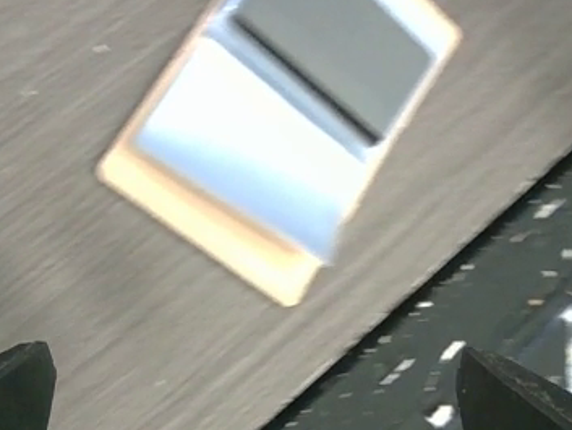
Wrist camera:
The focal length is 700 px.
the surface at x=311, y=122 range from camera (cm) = 31
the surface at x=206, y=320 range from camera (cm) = 30
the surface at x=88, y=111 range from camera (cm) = 28
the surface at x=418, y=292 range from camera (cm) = 35
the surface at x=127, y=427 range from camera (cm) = 29
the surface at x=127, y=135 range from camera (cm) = 29
